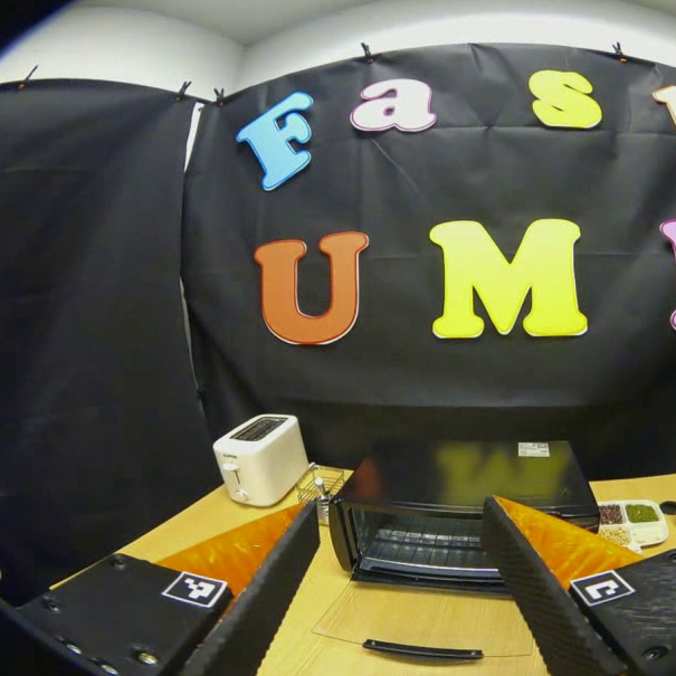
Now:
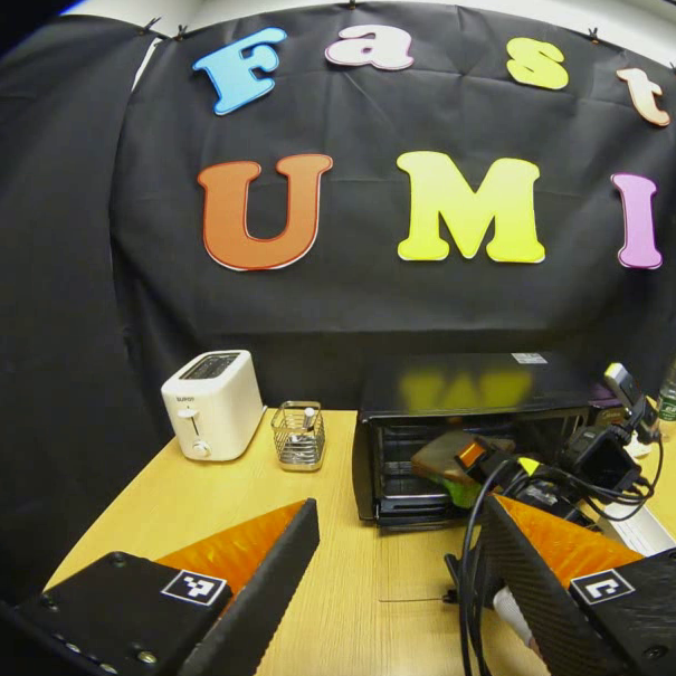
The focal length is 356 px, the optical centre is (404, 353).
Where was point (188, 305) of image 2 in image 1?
[251, 371]
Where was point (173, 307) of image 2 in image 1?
[240, 371]
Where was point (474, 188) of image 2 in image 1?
[509, 257]
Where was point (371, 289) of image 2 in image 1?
[409, 366]
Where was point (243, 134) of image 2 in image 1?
[289, 211]
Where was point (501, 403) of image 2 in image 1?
[470, 503]
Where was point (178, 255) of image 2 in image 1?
[242, 326]
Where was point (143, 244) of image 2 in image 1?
[212, 313]
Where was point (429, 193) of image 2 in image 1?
[463, 267]
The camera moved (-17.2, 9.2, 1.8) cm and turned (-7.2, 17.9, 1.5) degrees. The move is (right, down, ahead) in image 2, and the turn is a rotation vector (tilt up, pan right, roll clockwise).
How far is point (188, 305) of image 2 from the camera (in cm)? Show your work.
Match in image 1: (251, 371)
Lens distortion: too large to triangulate
Estimated depth: about 73.8 cm
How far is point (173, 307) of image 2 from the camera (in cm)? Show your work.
Match in image 1: (240, 371)
Lens distortion: too large to triangulate
Estimated depth: about 73.6 cm
